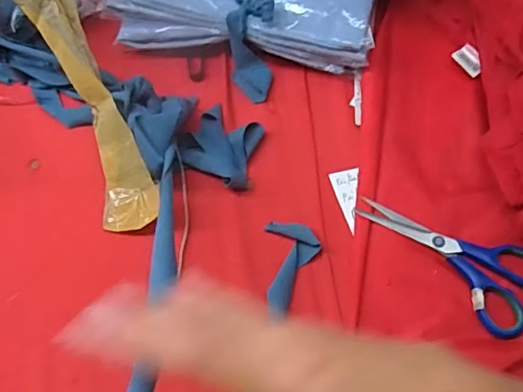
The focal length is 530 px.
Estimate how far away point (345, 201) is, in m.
0.496
